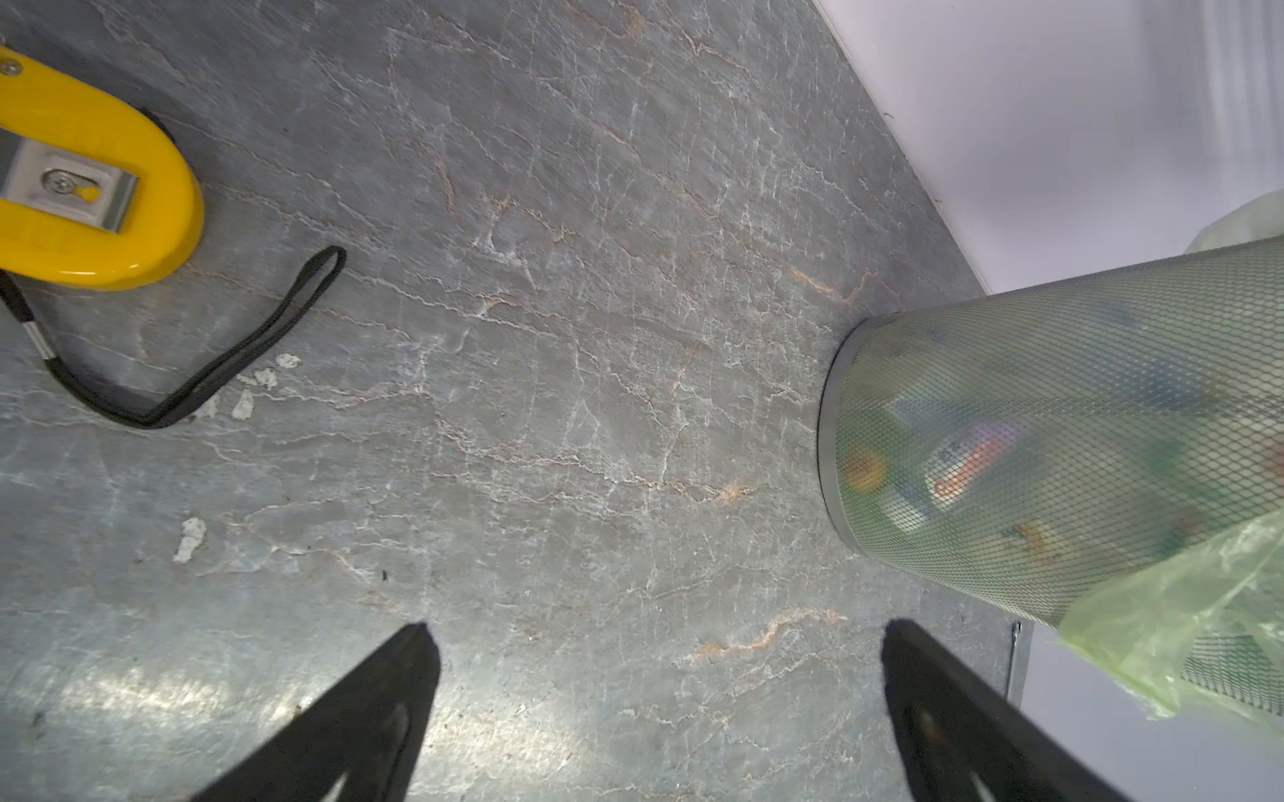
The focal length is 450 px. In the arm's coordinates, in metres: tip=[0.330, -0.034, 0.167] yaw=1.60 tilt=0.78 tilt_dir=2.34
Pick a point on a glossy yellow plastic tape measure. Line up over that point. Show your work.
Glossy yellow plastic tape measure: pixel (122, 165)
Where the gripper would land: (463, 515)
Error right in the picture ≈ -0.108 m
Error up in the picture ≈ 0.119 m
Picture right, in the arm's axes = (cos(yaw), sin(yaw)) = (cos(1.60), sin(1.60)) = (-0.029, 1.000)
Picture up, in the arm's axes = (-sin(yaw), cos(yaw)) = (-1.000, -0.029)
Move = error right × picture right + error up × picture up = -0.108 × (-0.029, 1.000) + 0.119 × (-1.000, -0.029) = (-0.116, -0.111) m
New position = tip + move = (0.330, -0.034) + (-0.116, -0.111) = (0.214, -0.145) m
Distance to move = √((-0.116)² + (-0.111)²) = 0.161 m
Already lined up (within 0.02 m)? 0.161 ≥ 0.02, so no
